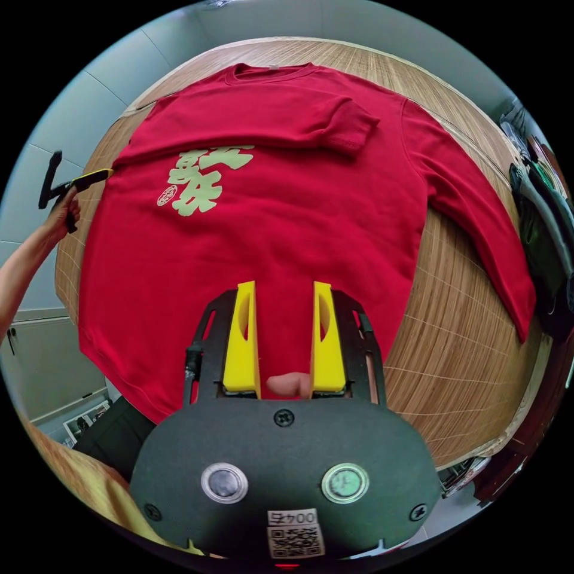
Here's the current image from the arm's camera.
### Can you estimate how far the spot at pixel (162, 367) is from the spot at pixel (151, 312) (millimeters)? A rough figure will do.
71

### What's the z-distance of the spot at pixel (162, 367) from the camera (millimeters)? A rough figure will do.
165

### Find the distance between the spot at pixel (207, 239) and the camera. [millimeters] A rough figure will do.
161

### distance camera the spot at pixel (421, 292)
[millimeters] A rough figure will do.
153

